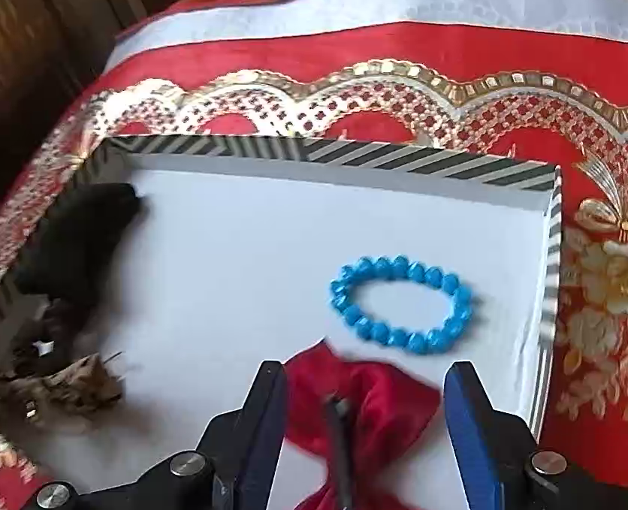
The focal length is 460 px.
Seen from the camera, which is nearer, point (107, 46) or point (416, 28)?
point (416, 28)

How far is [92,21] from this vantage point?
1.925 feet

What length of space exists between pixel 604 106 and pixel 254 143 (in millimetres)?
226

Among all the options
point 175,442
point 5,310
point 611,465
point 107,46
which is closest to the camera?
point 611,465

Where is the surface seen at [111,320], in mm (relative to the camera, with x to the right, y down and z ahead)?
(-128, 41, 271)

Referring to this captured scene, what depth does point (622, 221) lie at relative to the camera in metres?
0.220

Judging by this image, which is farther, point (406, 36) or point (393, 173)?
point (406, 36)

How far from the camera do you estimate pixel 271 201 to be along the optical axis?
29.3 centimetres

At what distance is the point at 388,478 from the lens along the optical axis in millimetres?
177

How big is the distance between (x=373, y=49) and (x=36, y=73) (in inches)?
19.70

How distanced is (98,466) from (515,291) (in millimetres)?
238

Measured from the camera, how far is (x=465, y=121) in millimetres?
267

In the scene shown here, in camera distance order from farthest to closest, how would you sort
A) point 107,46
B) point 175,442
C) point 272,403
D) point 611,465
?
point 107,46, point 175,442, point 611,465, point 272,403

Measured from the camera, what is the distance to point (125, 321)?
0.878 feet

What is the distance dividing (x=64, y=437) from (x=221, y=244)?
0.506ft

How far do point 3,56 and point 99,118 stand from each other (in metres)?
0.257

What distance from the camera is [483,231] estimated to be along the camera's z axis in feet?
0.783

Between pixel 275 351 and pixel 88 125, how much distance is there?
1.052ft

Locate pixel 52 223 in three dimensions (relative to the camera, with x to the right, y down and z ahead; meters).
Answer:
(-0.177, -0.021, 0.278)

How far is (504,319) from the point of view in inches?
8.13

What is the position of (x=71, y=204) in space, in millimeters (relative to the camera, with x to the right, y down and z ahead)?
(-170, -35, 292)

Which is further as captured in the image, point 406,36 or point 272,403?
point 406,36

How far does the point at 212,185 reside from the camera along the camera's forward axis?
0.318 metres
